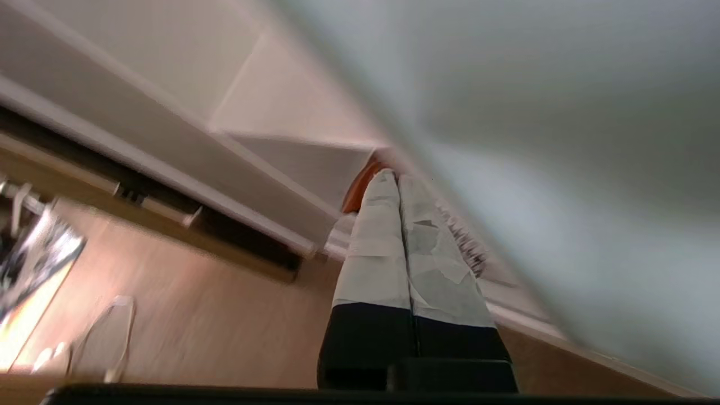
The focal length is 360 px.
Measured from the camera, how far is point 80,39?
58.0 cm

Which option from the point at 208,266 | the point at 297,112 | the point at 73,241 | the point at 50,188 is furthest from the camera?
the point at 73,241

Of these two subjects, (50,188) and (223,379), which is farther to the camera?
(223,379)

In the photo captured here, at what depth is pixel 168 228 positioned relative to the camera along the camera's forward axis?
832 mm

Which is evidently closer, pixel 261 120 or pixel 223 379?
pixel 261 120

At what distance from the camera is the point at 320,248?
1054mm

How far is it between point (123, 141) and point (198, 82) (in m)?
0.179

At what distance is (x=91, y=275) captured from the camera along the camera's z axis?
209.2 cm

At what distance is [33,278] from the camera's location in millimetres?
2544

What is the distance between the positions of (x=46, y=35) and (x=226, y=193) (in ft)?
1.313

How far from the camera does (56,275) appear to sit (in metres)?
2.399

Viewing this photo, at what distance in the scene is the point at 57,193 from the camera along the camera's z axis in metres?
0.655

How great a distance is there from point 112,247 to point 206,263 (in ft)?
3.420

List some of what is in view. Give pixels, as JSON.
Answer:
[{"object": "cushion", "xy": [360, 188]}, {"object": "door", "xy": [562, 140]}]

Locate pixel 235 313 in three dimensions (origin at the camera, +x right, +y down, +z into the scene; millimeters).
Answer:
(-442, 381, 1241)

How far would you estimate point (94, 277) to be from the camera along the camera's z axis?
2.064 metres

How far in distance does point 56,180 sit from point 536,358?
0.979 meters

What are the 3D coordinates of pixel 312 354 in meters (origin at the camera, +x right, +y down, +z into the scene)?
(-0.141, 0.420, 0.998)
